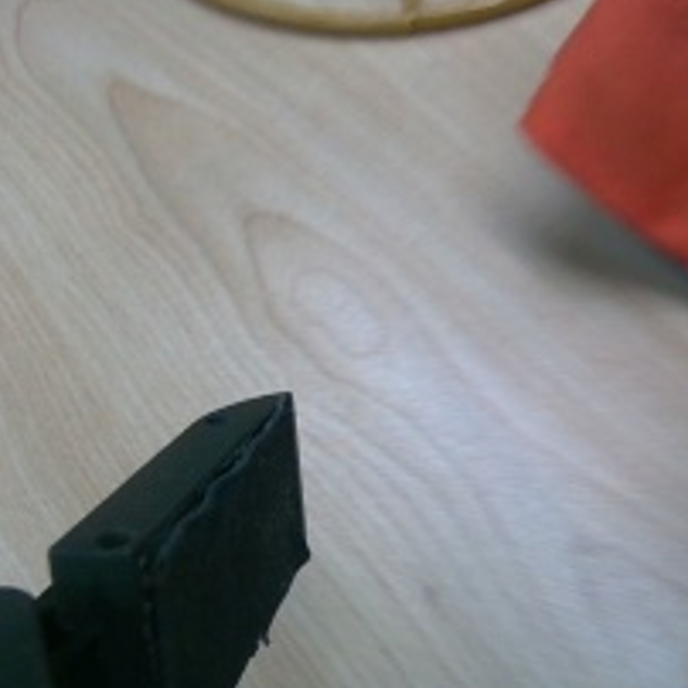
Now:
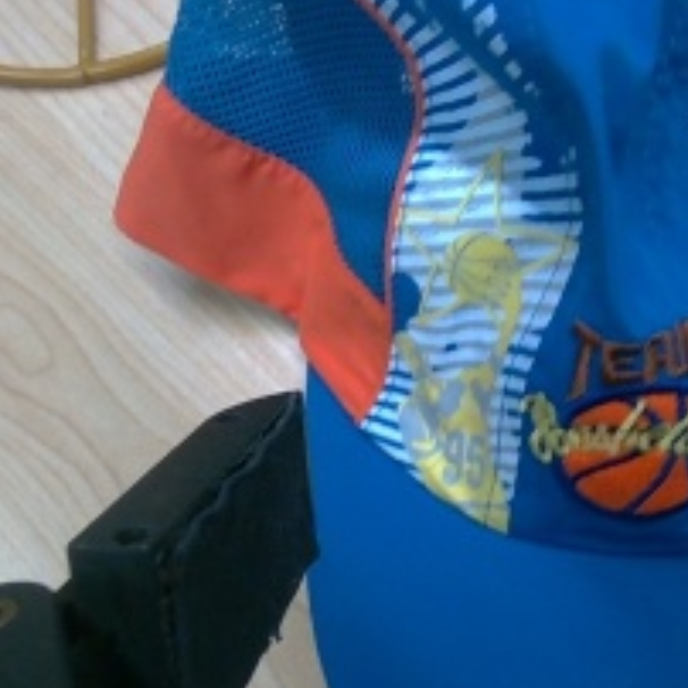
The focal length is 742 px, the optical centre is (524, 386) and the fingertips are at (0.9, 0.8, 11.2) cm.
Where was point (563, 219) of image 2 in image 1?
out of view
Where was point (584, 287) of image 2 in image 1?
out of view
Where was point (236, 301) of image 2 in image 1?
[633, 271]
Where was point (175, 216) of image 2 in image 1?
[619, 123]
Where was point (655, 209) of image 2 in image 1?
out of view
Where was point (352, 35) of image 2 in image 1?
out of view
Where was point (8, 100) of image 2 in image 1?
[318, 50]
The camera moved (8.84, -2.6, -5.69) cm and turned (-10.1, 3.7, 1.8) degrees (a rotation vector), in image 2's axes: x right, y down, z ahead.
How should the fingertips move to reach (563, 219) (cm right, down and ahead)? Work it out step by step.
Match in image 1: out of view, so can't triangulate
Depth ≈ 13.5 cm
Right of the camera = (x − centre x) × depth ÷ focal length = (563 − 524) × 13.5 ÷ 742 = 0.7 cm
Down from the camera = (y − centre y) × depth ÷ focal length = (219 − 386) × 13.5 ÷ 742 = -3.0 cm
From the fingertips = (right, down, depth) − fingertips = (0.7, -3.0, 13.5) − (0.9, 0.8, 11.2) = (-0.2, -3.8, 2.3) cm
Would closing now pinch that exact spot? no
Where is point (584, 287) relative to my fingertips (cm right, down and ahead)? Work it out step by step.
Match in image 1: out of view, so can't triangulate
Depth ≈ 13.6 cm
Right of the camera = (x − centre x) × depth ÷ focal length = (584 − 524) × 13.6 ÷ 742 = 1.1 cm
Down from the camera = (y − centre y) × depth ÷ focal length = (287 − 386) × 13.6 ÷ 742 = -1.8 cm
From the fingertips = (right, down, depth) − fingertips = (1.1, -1.8, 13.6) − (0.9, 0.8, 11.2) = (0.2, -2.6, 2.4) cm
Would closing now pinch that exact spot? no
